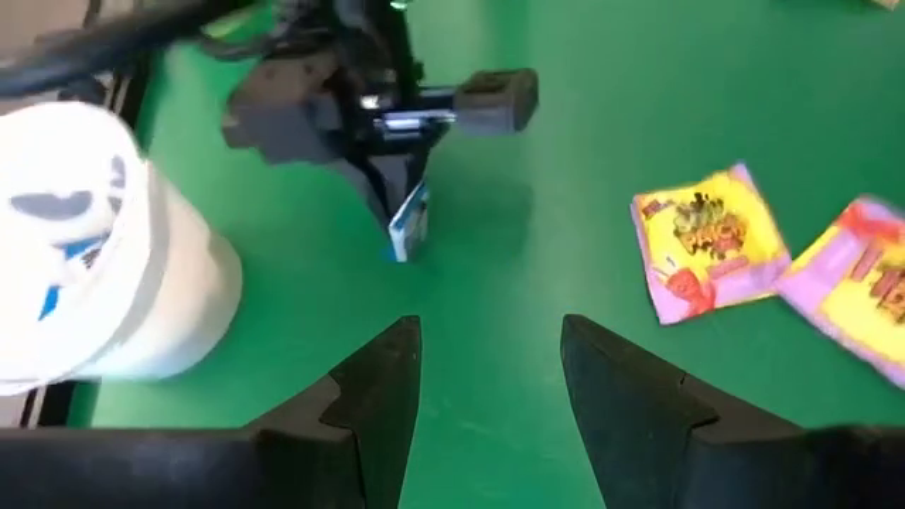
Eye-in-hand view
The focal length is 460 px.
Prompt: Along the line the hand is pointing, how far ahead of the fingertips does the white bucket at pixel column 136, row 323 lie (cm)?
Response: 10.2

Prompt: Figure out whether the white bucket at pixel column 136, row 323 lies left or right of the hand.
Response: left

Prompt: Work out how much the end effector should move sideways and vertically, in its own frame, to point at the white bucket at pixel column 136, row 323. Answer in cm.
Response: 16.7 to the left / 5.1 down

